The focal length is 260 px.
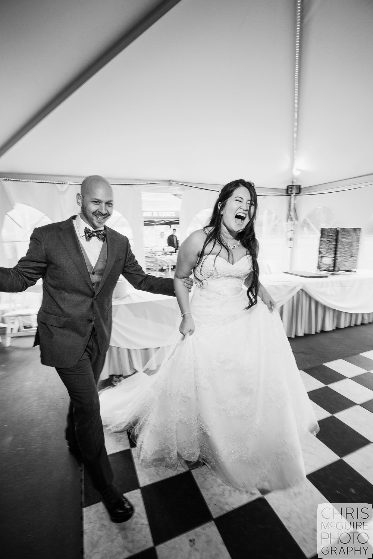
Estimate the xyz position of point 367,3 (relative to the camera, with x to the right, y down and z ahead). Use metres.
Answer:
(1.50, -2.28, 2.14)

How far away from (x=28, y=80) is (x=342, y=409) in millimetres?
4106

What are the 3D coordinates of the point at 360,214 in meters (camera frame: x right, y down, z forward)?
(3.24, -1.22, 4.84)

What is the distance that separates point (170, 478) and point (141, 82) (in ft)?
11.9

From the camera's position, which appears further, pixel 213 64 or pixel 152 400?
pixel 213 64

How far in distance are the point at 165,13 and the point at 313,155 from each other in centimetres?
346

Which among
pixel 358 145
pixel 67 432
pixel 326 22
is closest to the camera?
pixel 67 432

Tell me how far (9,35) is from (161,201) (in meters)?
3.77

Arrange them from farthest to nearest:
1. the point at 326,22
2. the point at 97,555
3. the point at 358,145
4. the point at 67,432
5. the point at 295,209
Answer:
the point at 295,209
the point at 358,145
the point at 326,22
the point at 67,432
the point at 97,555

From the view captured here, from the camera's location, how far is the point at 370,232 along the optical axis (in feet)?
15.9

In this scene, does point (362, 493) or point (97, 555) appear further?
point (362, 493)

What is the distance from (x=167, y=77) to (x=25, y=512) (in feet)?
12.5

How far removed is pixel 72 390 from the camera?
134 cm

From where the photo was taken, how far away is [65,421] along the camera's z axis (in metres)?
2.29

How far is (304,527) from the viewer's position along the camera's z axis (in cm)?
137

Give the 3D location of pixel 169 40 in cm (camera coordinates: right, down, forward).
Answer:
(-15, -216, 234)

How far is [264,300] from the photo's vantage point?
1918mm

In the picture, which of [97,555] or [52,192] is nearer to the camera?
[97,555]

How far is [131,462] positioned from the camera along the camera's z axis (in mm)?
1826

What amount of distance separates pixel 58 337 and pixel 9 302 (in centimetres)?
413

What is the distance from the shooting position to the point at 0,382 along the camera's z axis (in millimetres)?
2949

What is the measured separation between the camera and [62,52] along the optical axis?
6.92ft

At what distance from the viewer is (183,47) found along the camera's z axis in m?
2.45
